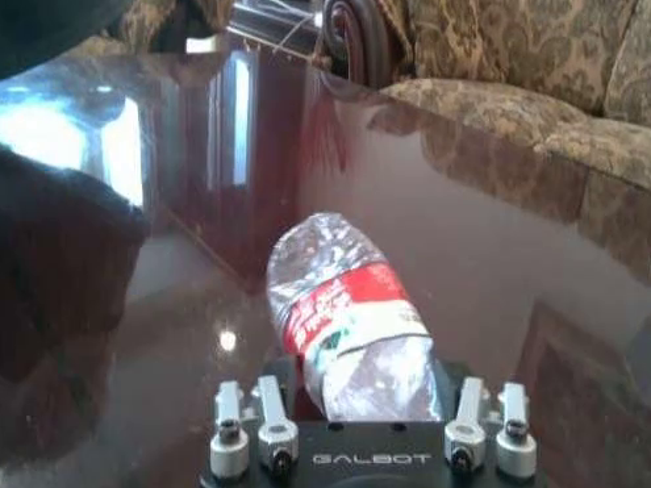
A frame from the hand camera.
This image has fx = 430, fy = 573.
* **pixel (332, 20) z distance from camera:** 1539 mm
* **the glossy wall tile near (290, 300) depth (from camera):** Not in this picture
* **pixel (29, 242) z distance from camera:** 336 mm
* **pixel (188, 184) to the table near (542, 267) straight line:** 357 mm
